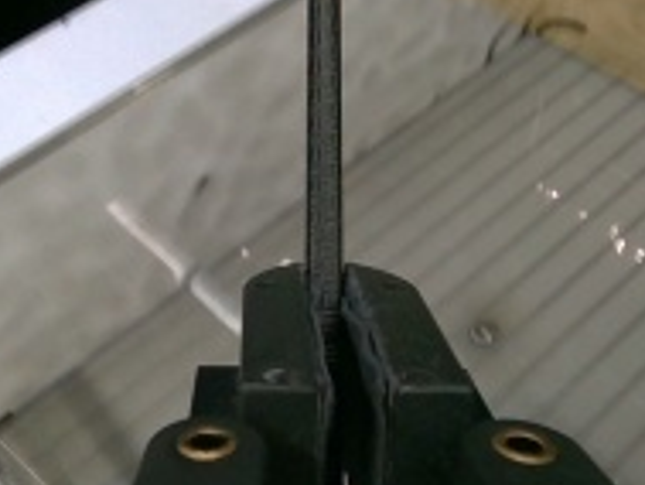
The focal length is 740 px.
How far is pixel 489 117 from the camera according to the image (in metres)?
0.261

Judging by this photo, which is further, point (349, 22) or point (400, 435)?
point (349, 22)

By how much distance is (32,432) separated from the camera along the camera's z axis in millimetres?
202

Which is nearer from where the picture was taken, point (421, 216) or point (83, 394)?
point (83, 394)

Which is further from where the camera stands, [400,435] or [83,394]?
[83,394]

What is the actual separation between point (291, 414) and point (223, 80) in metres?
0.137

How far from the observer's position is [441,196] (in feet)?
0.794

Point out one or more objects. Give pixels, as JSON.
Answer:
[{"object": "thin black chopstick", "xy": [322, 66]}]

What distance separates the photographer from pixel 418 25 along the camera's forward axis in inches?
9.43

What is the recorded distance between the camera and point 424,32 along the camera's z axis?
24.4cm

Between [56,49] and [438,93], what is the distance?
0.160 m

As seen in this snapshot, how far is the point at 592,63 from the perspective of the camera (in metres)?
0.274

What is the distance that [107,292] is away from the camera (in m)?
0.206

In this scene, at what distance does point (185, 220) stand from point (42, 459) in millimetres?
78

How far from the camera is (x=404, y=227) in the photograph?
0.236 m

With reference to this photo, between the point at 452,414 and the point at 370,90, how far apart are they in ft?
0.586

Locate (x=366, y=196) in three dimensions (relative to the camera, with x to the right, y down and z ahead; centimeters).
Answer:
(1.4, -1.5, 24.4)

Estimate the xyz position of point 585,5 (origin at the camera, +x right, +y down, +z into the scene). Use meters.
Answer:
(0.092, -0.084, 0.276)
